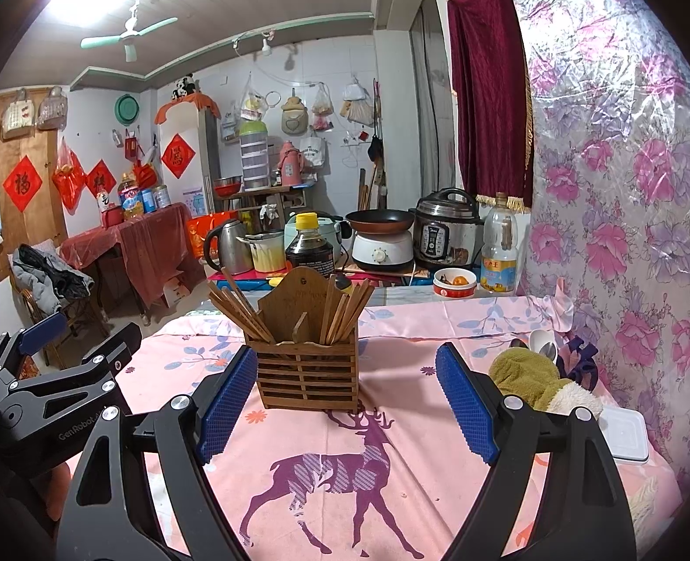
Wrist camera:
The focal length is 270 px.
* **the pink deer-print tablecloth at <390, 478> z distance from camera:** 9.3 inches
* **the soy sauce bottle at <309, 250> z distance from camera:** 15.3 inches
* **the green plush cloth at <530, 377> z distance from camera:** 11.4 inches
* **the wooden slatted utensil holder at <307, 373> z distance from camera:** 13.3 inches
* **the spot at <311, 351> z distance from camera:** 12.8 inches
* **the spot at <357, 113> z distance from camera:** 81.2 inches
